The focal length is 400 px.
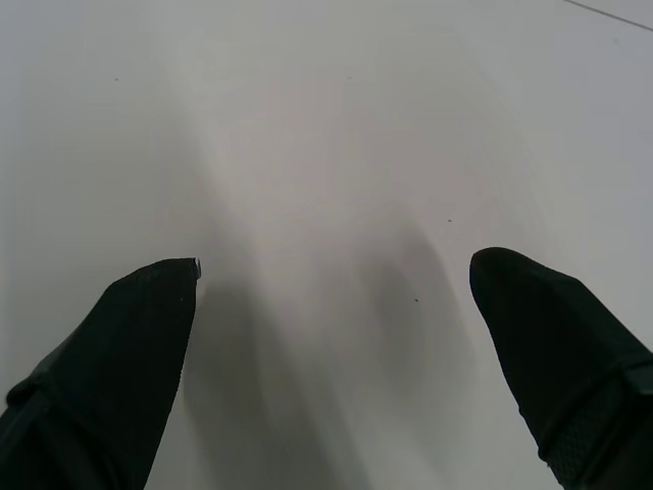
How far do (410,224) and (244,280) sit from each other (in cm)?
5.6

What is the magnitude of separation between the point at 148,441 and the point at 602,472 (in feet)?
0.241

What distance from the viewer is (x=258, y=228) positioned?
119 mm

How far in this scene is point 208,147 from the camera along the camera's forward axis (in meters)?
0.126

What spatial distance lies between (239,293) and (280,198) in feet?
0.106

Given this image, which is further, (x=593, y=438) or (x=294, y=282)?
(x=294, y=282)

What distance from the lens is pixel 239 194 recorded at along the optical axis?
0.399ft

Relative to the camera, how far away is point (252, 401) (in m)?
0.099

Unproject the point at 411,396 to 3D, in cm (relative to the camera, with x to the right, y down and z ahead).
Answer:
(2.4, 4.0, 10.6)

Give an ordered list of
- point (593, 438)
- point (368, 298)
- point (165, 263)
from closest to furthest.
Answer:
1. point (593, 438)
2. point (165, 263)
3. point (368, 298)

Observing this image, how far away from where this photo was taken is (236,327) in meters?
0.106

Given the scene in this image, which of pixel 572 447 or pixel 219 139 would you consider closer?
pixel 572 447

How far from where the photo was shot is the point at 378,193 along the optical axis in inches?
5.25

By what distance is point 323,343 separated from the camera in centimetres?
10.9

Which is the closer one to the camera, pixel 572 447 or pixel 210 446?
pixel 572 447

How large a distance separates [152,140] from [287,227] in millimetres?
50

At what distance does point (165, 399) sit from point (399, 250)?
0.078m

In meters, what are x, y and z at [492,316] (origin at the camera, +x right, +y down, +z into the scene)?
(0.039, 0.016, 0.091)

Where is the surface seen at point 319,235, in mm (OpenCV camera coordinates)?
(0, -3, 122)

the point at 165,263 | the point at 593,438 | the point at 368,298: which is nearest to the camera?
the point at 593,438

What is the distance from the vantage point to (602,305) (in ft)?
0.215

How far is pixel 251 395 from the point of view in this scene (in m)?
0.100
